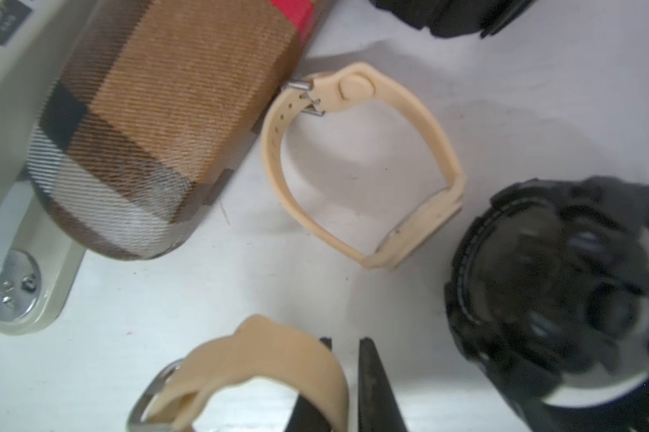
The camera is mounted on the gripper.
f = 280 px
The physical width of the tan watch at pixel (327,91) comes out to 0.069 m.
